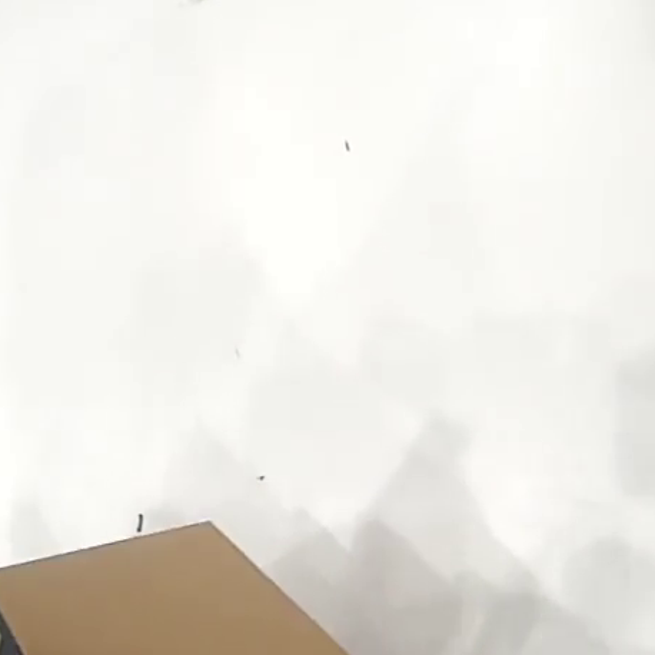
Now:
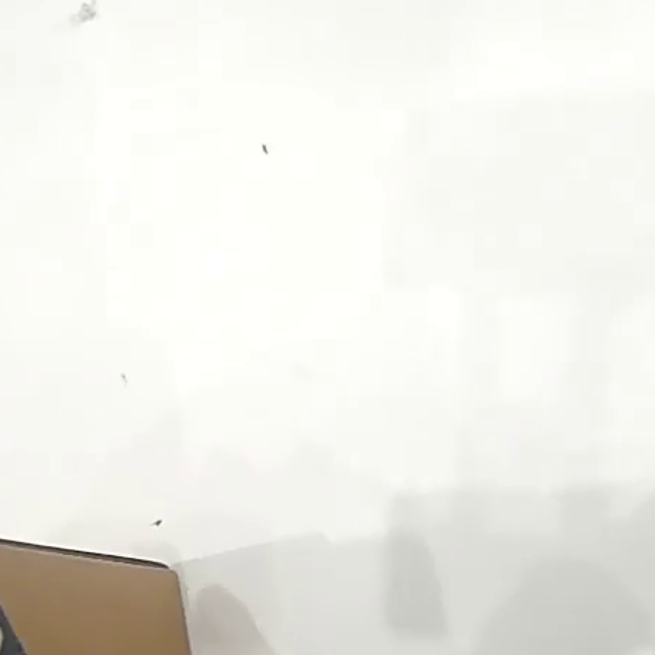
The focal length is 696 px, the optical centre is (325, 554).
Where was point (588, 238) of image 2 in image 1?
[609, 260]
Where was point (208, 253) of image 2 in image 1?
[298, 246]
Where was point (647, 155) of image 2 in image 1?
out of view
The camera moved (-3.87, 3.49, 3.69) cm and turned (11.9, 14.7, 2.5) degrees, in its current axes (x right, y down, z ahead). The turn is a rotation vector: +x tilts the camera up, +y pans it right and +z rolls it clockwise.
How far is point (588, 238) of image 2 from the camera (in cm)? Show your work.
Match in image 1: (609, 260)
Lens distortion: small
Corrected for the turn = (609, 260) rotated by (-11.9, -14.7, -2.5) degrees = (397, 425)
Disparity in x = 397 - 588 = -191 px
Pixels from centre = 397 - 325 = 72 px
Depth = (focal length * move right - pixels from centre * move ahead) / disparity = (696 * (-3.87) - 72 * 3.69) / (-191) = (-2693.52 - 265.68) / (-191) = -2959.2 / (-191) = 15.5 cm
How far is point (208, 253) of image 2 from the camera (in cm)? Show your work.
Match in image 1: (298, 246)
Lens distortion: small
Corrected for the turn = (298, 246) rotated by (-11.9, -14.7, -2.5) degrees = (111, 403)
Disparity in y = 403 - 253 = 150 px
Pixels from centre = 403 - 554 = -151 px
Depth = (focal length * move down - pixels from centre * move ahead) / disparity = (696 * 3.49 - (-151) * 3.69) / 150 = (2429.04 - (-557.19)) / 150 = 2986.23 / 150 = 19.9 cm
